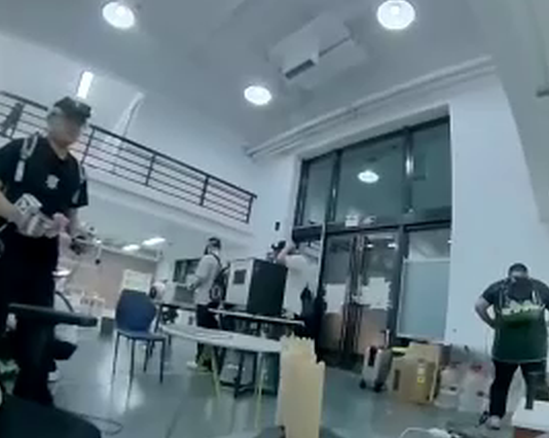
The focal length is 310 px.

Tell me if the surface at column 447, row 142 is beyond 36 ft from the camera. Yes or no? No.
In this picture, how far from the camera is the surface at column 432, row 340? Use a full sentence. The scene depth at the surface at column 432, row 340 is 12.3 ft.
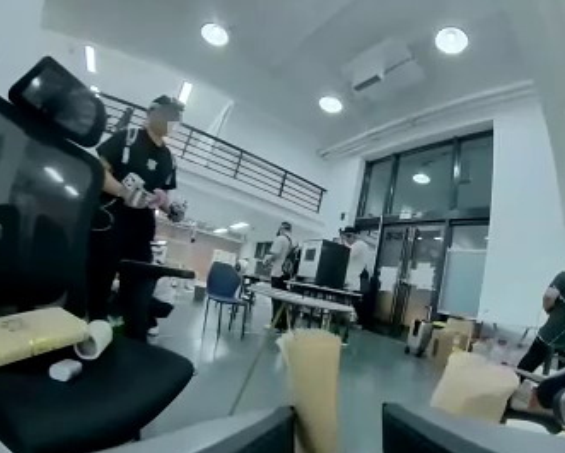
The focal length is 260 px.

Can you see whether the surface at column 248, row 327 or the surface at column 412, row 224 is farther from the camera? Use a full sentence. Comparing the surface at column 248, row 327 with the surface at column 412, row 224, the object at greater depth is the surface at column 412, row 224.
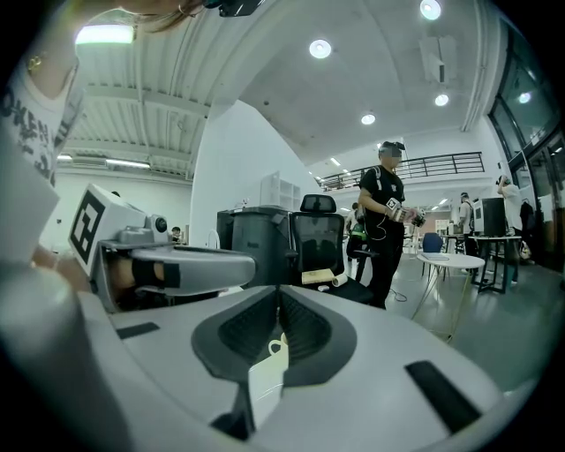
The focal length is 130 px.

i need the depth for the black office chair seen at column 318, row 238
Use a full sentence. The range from the camera to the black office chair seen at column 318, row 238 is 3.8 ft.
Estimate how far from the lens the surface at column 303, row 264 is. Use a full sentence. In this image, the depth of the surface at column 303, row 264 is roughly 3.6 ft.
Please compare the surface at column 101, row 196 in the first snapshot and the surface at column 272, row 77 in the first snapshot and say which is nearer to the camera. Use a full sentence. Of the surface at column 101, row 196 in the first snapshot and the surface at column 272, row 77 in the first snapshot, nearest the camera position is the surface at column 101, row 196 in the first snapshot.
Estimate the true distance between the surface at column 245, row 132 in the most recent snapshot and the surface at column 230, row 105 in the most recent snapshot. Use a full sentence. A string stretched from the surface at column 245, row 132 in the most recent snapshot to the surface at column 230, row 105 in the most recent snapshot would measure 4.0 ft.
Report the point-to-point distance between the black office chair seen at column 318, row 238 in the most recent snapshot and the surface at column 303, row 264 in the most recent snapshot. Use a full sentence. The real-world distance between the black office chair seen at column 318, row 238 in the most recent snapshot and the surface at column 303, row 264 in the most recent snapshot is approximately 0.9 ft.
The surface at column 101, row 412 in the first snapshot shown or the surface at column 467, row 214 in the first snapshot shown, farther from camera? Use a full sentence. Given the surface at column 101, row 412 in the first snapshot shown and the surface at column 467, row 214 in the first snapshot shown, the farther one from the lens is the surface at column 467, row 214 in the first snapshot shown.
